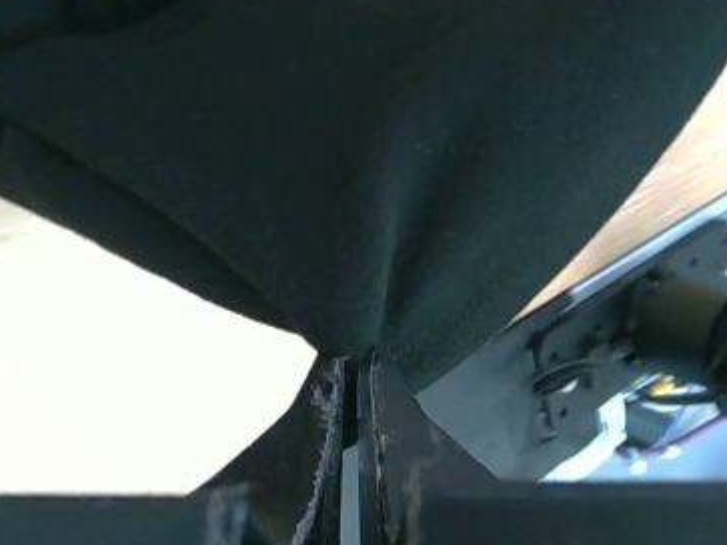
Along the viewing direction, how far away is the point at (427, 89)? ~172 millimeters
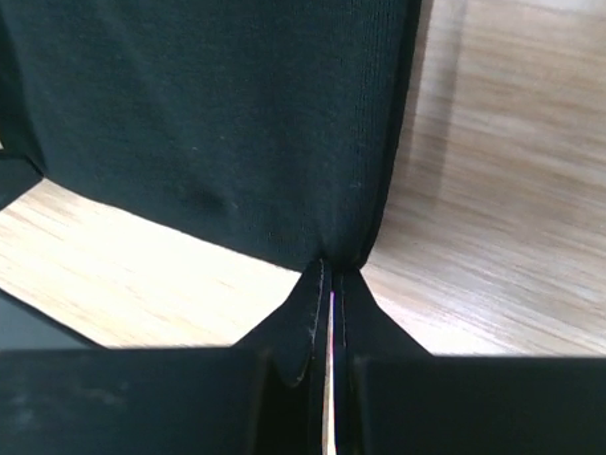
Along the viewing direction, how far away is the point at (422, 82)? ~123 millimeters
